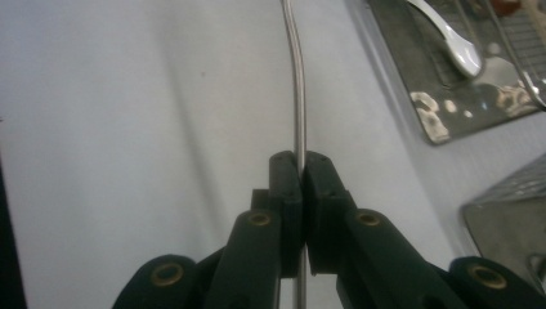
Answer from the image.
Seen from the camera, the surface at column 377, row 138 lies at a depth of 8.2 inches.
Going straight from the surface at column 108, row 295 to the surface at column 76, row 113 covers 3.6 inches.
The depth of the surface at column 98, row 227 is 5.3 inches.
The 3D distance between the surface at column 98, row 227 and the surface at column 195, row 125 comes to 2.8 inches.
Along the camera's viewing axis, the surface at column 76, row 113 is 5.7 inches out.
